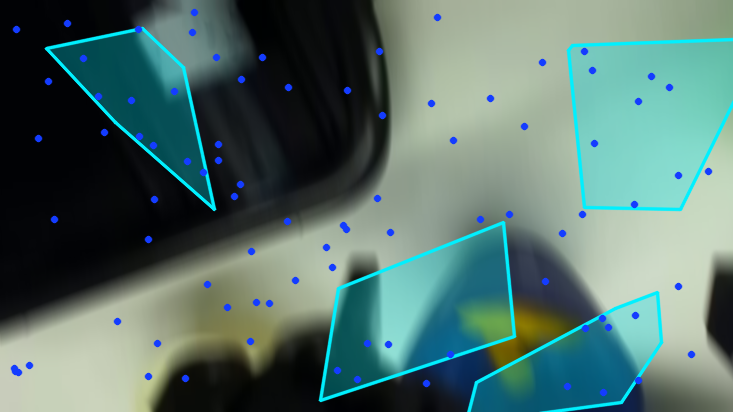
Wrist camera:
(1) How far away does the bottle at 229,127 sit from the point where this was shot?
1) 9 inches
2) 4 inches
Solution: 1
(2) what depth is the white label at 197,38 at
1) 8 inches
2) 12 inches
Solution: 1
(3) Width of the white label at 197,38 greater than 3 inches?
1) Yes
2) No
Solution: 2
